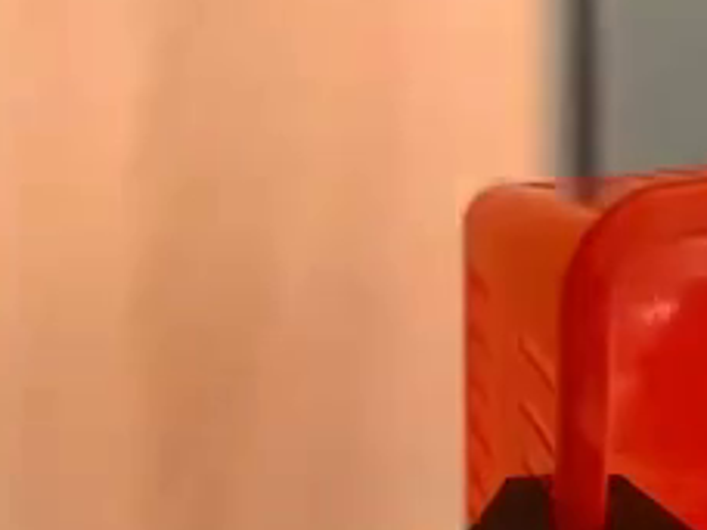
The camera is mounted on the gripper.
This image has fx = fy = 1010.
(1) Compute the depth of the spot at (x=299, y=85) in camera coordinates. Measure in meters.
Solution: It's about 0.221 meters away.
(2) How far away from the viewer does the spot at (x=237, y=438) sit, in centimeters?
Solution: Roughly 21.4 centimeters.
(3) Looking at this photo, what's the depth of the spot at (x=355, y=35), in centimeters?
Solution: The spot at (x=355, y=35) sits about 23.0 centimeters away.
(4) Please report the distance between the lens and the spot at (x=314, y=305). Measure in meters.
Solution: Approximately 0.225 meters.
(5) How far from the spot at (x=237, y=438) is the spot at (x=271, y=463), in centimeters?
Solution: They're about 1.1 centimeters apart.
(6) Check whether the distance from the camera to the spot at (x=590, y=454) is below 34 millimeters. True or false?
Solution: False.
